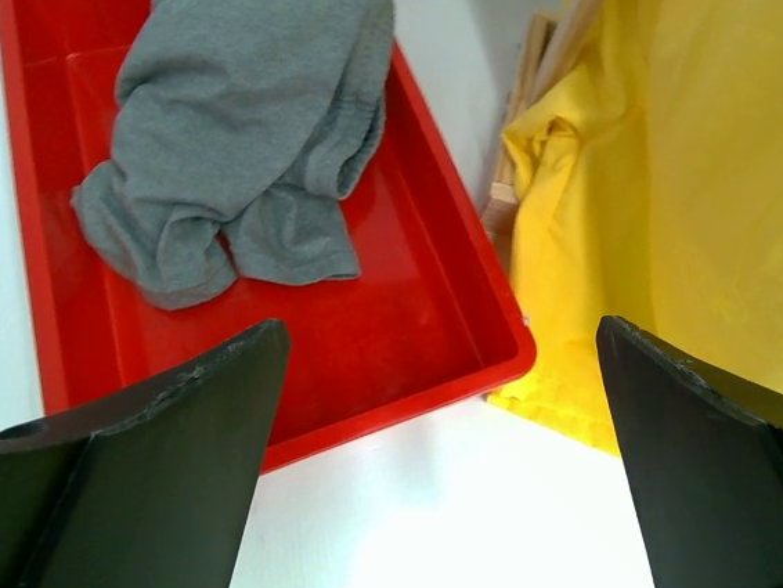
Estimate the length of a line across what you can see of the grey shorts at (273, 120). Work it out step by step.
Real span ≈ 20.6 cm
Edge pixels: (118, 101), (380, 133)
Apparent span = √((380 - 118)² + (133 - 101)²) = 264 px
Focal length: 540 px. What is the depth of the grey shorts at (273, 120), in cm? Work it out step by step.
Distance from the camera = focal length · real span / apparent span = 540 · 20.6 / 264 = 42.1 cm
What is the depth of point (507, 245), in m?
0.458
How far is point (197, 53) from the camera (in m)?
0.388
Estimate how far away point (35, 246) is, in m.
0.341
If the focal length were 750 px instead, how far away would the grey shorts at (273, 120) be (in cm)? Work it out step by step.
Distance from the camera = focal length · real span / apparent span = 750 · 20.6 / 264 = 58.5 cm
